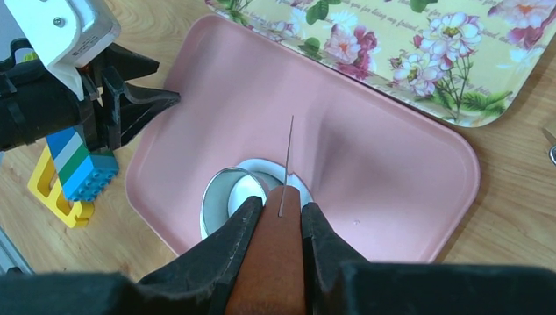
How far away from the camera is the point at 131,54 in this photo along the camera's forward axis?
0.359m

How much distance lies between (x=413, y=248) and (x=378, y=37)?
6.30 inches

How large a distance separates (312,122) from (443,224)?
128mm

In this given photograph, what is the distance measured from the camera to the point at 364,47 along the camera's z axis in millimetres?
292

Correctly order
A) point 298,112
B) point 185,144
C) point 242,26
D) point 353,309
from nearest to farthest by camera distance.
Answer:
point 353,309 → point 298,112 → point 242,26 → point 185,144

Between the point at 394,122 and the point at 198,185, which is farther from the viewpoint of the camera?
the point at 198,185

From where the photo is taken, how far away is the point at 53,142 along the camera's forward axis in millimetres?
472

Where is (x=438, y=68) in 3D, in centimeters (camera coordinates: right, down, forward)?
(11.4, -6.3, 26.0)

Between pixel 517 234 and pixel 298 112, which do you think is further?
pixel 298 112

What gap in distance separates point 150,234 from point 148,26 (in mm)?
236

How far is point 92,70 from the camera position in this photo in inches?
11.12

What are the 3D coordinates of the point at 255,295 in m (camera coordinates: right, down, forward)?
(-0.005, 0.030, 0.083)

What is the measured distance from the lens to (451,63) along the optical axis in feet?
0.837

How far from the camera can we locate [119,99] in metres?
0.287

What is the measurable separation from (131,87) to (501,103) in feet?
0.919

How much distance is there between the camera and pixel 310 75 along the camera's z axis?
1.036 feet

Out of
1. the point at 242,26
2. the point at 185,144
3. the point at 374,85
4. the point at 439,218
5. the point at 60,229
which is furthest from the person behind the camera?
the point at 60,229

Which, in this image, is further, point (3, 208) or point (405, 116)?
point (3, 208)

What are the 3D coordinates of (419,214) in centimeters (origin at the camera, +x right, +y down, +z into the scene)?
(10.0, 4.0, 25.9)

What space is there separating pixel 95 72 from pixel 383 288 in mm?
299

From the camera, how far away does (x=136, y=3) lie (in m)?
0.459

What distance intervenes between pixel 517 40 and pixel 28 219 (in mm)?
627

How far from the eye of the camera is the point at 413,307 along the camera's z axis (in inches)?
1.46
